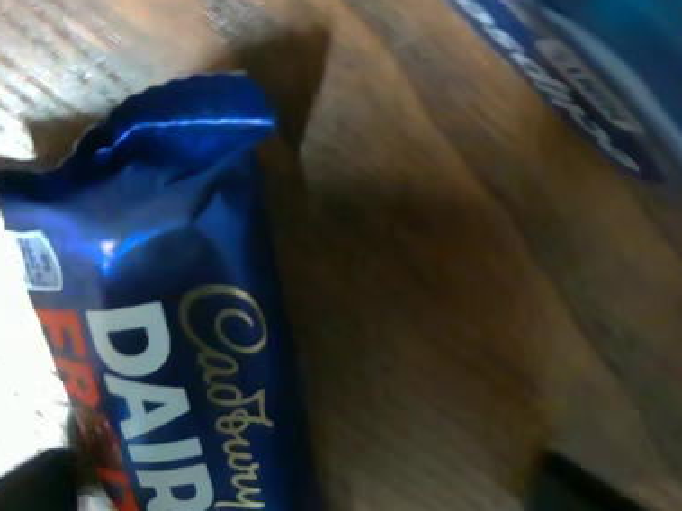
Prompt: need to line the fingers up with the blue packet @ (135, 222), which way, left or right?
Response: Left, no doubt.

